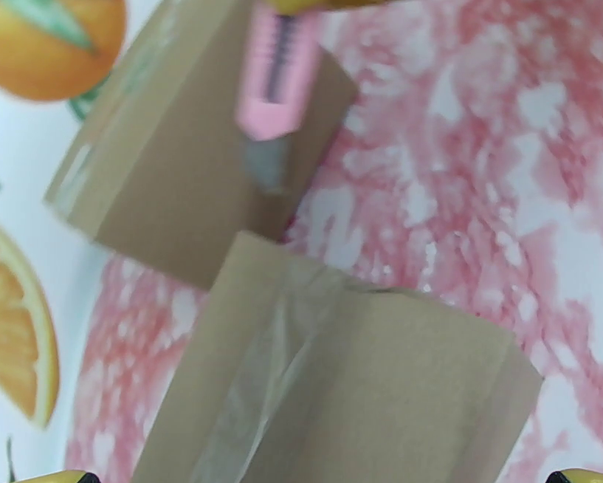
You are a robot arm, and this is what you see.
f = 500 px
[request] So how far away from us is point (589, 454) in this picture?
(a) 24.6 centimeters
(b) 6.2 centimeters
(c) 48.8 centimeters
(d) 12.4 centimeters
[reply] a
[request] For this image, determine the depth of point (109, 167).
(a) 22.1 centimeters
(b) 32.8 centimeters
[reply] b
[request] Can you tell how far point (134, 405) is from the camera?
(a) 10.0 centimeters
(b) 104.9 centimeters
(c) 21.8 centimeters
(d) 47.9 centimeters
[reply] d
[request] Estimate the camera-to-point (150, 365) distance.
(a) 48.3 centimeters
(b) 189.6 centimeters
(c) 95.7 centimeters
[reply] a
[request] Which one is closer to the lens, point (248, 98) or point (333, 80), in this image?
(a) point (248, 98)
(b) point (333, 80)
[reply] a
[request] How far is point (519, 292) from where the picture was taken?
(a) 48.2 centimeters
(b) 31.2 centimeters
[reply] b
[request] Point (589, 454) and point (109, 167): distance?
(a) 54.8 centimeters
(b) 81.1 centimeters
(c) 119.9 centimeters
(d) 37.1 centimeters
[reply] d
